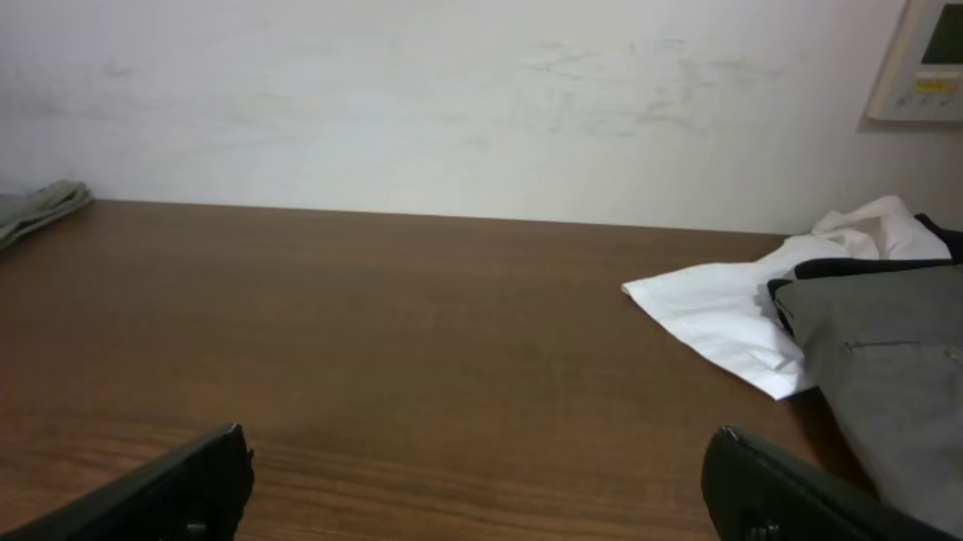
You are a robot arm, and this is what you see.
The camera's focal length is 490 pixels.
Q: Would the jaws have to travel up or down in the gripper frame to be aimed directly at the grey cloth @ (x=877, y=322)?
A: Down
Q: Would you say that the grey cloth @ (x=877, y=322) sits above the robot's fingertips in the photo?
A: Yes
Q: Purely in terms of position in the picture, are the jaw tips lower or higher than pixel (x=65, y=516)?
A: Higher
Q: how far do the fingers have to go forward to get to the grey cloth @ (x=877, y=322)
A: Roughly 23.4 centimetres
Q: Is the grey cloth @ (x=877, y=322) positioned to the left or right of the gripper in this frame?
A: Right
